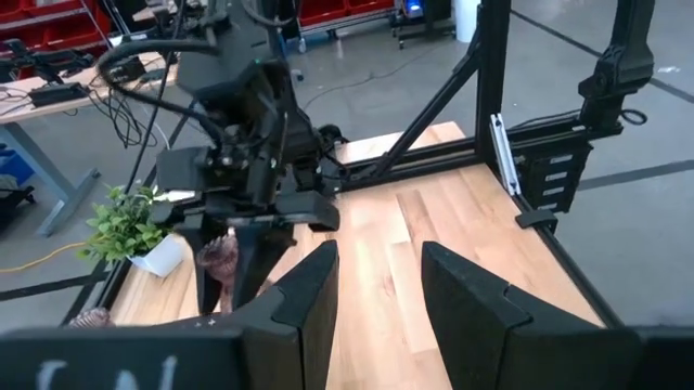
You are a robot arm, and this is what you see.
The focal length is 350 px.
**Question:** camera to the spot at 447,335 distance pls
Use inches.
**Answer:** Estimated at 3.3 inches.

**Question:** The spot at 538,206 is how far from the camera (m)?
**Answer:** I'd say 0.791 metres.

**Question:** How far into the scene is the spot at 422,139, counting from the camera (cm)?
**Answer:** 81.8 centimetres from the camera.

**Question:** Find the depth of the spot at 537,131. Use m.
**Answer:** It's roughly 0.720 metres from the lens.

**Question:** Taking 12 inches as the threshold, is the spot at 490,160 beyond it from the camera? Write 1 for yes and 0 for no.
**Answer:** 1

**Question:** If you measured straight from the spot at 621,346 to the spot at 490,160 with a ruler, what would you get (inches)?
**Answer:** I'd say 27.8 inches.

